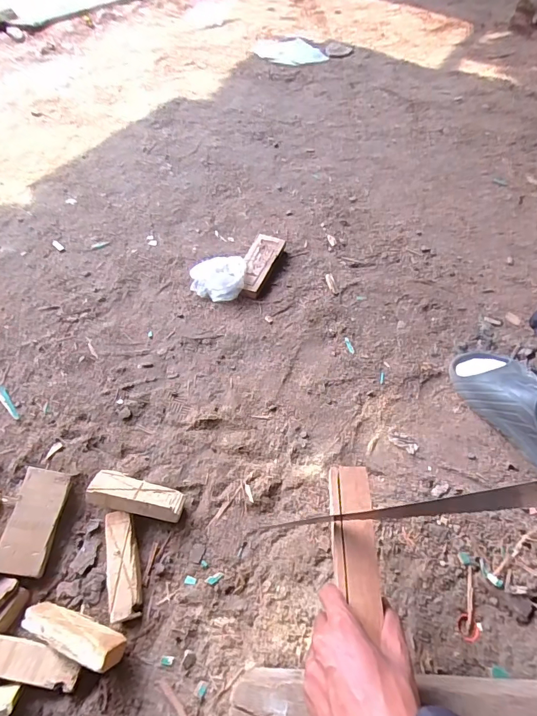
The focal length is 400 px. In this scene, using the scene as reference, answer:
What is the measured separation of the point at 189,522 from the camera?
1.805ft

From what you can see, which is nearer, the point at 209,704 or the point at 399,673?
the point at 399,673

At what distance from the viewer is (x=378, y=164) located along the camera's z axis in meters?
1.048

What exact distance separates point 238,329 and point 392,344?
285 millimetres

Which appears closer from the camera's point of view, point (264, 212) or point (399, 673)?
point (399, 673)

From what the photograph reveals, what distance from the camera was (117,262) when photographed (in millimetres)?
812

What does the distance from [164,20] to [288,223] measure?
127.6cm

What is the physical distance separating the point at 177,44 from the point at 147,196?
86.3 cm

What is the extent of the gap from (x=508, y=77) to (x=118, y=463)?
1552 mm

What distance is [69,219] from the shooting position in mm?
858

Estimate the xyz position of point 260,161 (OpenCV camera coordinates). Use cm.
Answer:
(-2.1, -51.1, 103.5)

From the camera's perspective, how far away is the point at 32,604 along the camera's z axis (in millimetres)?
480

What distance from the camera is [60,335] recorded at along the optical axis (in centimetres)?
70.0

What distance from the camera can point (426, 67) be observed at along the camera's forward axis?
1.324 meters

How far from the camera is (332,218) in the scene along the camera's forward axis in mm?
928

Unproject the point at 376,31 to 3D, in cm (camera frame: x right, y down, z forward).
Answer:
(38.8, -117.6, 143.7)

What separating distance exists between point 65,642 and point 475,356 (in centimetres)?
71.6

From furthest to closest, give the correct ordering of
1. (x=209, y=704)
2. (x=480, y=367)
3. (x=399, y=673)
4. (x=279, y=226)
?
(x=279, y=226) > (x=480, y=367) > (x=209, y=704) > (x=399, y=673)

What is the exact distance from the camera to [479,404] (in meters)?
0.648

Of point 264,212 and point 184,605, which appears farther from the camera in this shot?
point 264,212

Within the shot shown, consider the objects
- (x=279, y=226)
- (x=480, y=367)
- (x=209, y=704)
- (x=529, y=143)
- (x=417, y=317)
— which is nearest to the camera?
(x=209, y=704)

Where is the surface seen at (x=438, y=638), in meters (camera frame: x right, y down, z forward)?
(0.205, 0.338, 0.481)

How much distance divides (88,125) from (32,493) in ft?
3.240
